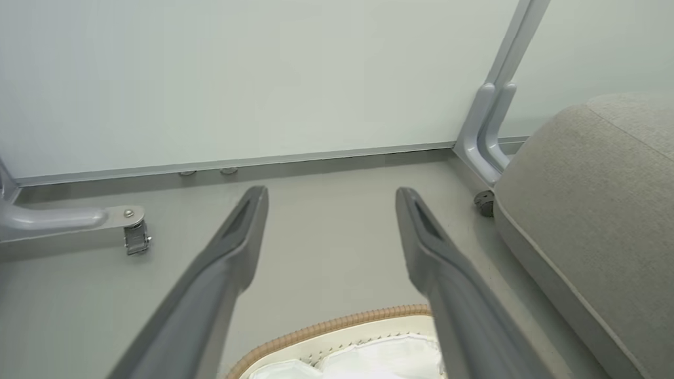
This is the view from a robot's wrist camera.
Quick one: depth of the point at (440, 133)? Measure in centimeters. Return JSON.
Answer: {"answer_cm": 78.0}
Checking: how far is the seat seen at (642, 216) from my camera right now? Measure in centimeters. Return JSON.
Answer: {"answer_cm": 39.2}
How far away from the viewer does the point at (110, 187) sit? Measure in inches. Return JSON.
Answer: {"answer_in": 25.1}
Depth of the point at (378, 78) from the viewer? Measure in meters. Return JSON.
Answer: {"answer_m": 0.623}
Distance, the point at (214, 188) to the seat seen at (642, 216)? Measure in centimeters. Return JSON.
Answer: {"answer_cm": 70.1}
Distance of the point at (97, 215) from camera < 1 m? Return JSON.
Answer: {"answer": true}
